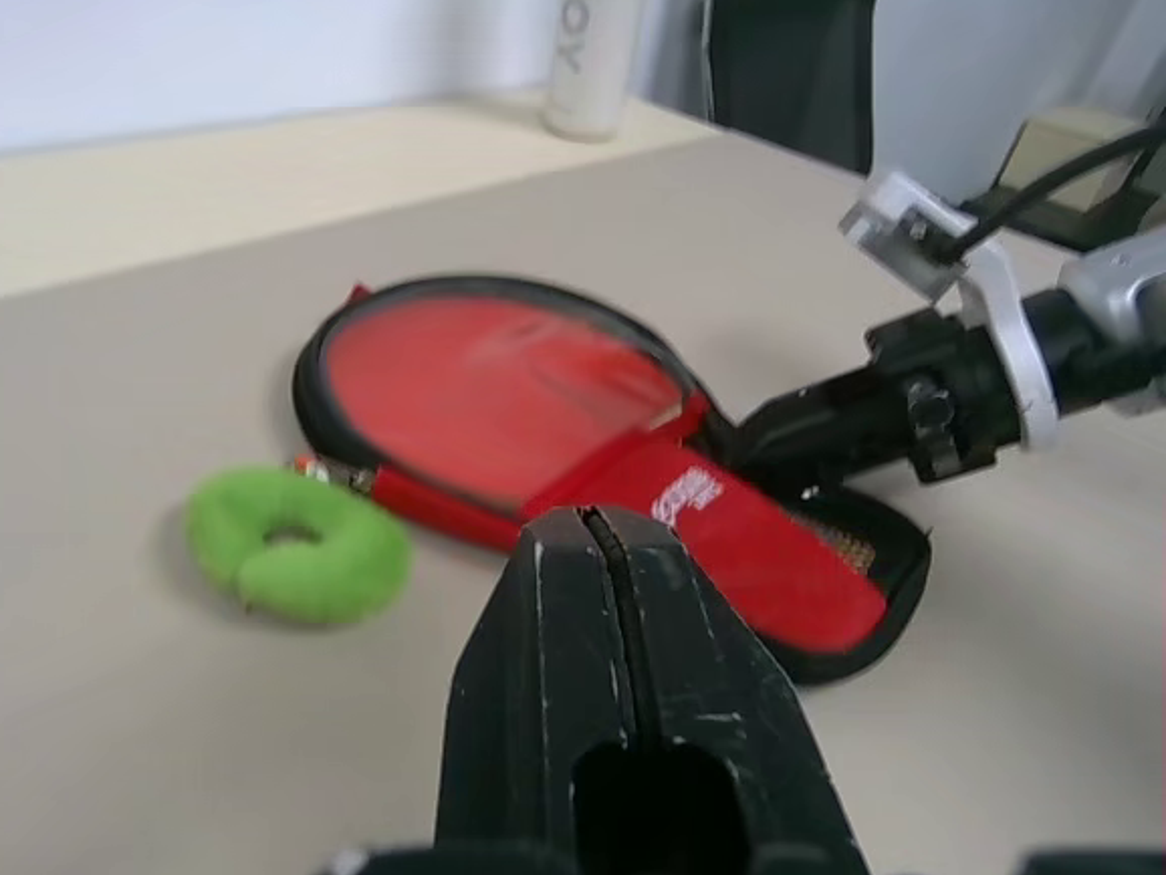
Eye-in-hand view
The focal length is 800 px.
[INFO] real length of the green plush charm: 8 centimetres.
[INFO] camera-to-green plush charm distance: 27 centimetres.
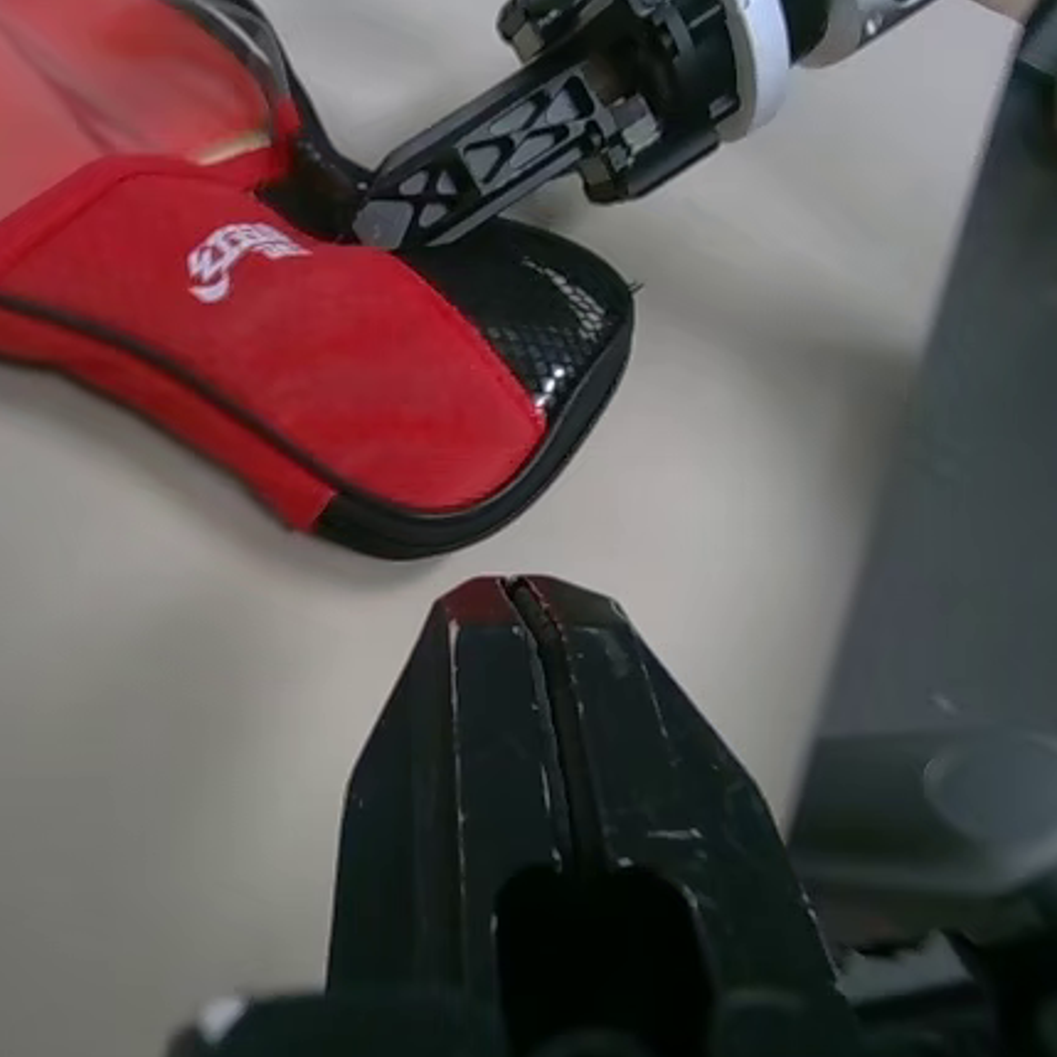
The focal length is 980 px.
[INFO] real length of the red fabric seen at (x=328, y=338): 12 centimetres.
[INFO] camera-to-red fabric seen at (x=328, y=338) distance: 22 centimetres.
